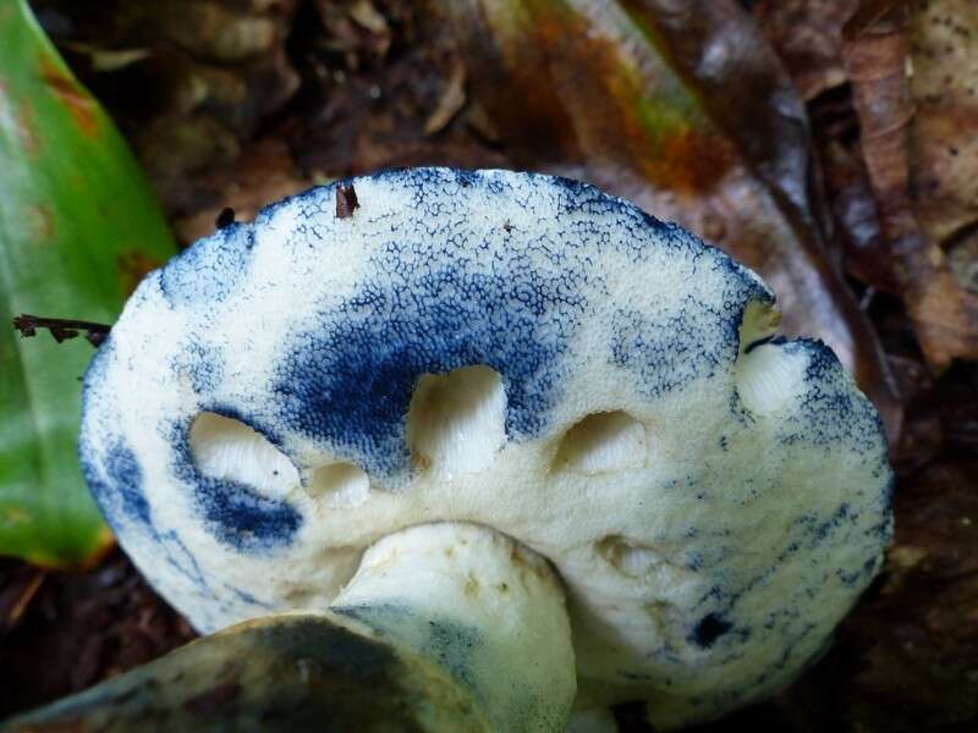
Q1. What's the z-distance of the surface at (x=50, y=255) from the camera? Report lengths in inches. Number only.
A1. 9.6

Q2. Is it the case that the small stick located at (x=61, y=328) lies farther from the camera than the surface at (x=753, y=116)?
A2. No

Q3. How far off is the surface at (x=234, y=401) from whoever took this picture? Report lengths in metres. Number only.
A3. 0.172

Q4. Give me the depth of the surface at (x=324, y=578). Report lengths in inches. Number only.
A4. 7.9

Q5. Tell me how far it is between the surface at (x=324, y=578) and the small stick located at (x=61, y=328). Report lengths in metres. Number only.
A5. 0.047

